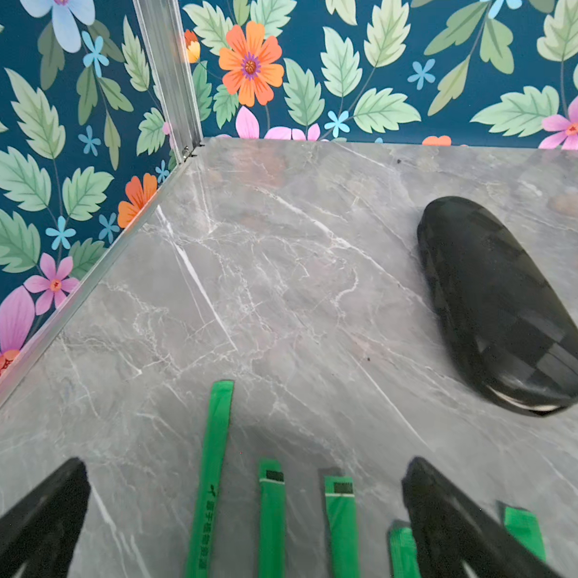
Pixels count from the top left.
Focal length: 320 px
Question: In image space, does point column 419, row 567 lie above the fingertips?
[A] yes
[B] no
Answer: [B]

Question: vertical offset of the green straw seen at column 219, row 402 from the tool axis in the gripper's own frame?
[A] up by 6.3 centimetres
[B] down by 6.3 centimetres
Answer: [B]

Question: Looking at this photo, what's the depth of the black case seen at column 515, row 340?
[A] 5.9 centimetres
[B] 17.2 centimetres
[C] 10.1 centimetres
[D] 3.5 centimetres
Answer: [B]

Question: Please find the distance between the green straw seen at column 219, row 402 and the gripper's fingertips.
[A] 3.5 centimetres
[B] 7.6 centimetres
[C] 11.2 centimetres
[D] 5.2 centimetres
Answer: [C]

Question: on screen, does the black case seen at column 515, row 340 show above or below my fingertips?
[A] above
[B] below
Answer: [A]

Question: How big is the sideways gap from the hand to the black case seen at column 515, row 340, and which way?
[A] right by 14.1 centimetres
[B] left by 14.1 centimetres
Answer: [A]

